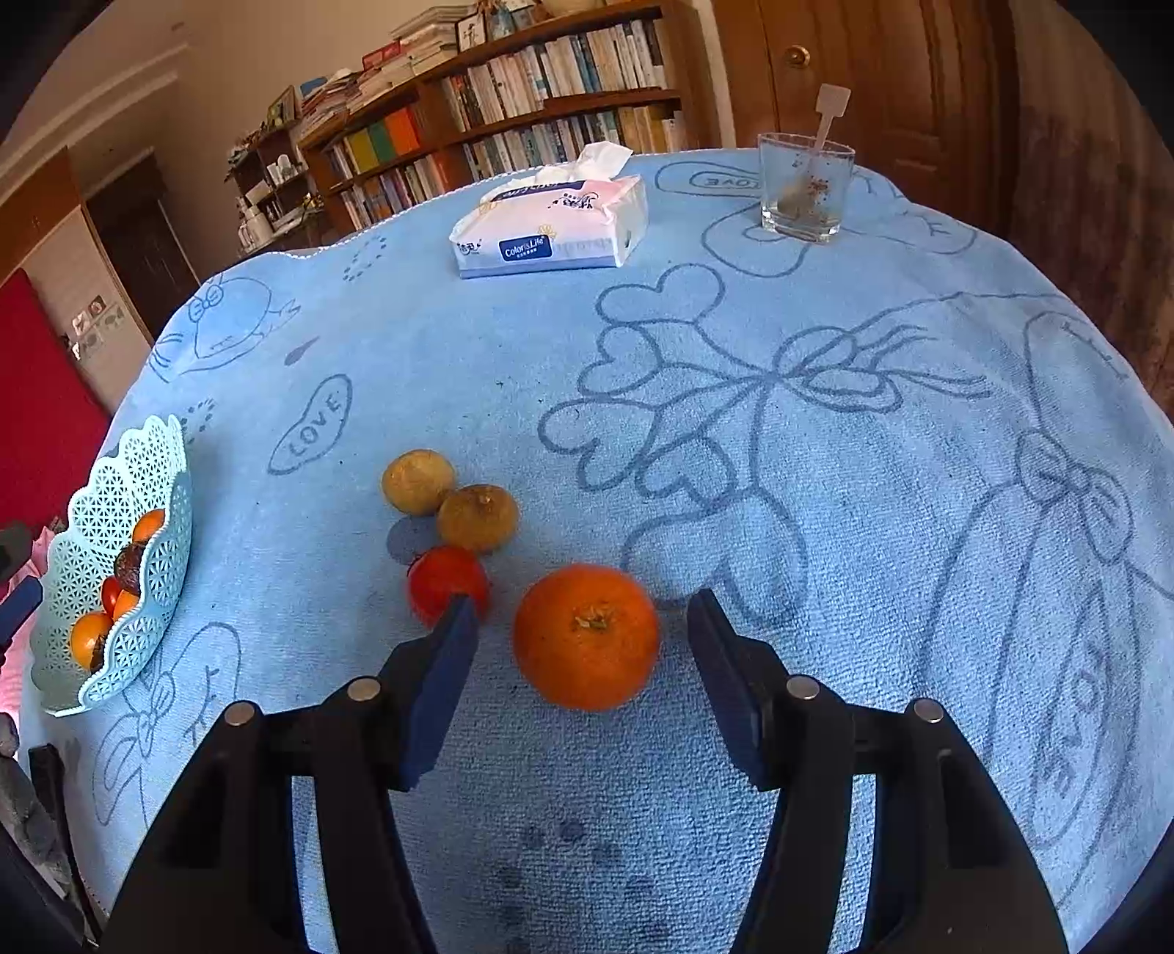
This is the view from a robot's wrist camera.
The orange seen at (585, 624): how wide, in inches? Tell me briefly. For the orange seen at (585, 624), the width is 1.4 in.
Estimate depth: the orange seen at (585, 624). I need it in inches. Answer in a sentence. The camera sees the orange seen at (585, 624) at a depth of 4.1 in.
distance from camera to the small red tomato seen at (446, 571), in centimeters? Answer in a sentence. The z-distance from the camera to the small red tomato seen at (446, 571) is 13.6 cm.
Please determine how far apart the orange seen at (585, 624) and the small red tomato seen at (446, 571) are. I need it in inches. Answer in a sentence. The Euclidean distance from the orange seen at (585, 624) to the small red tomato seen at (446, 571) measures 2.2 in.
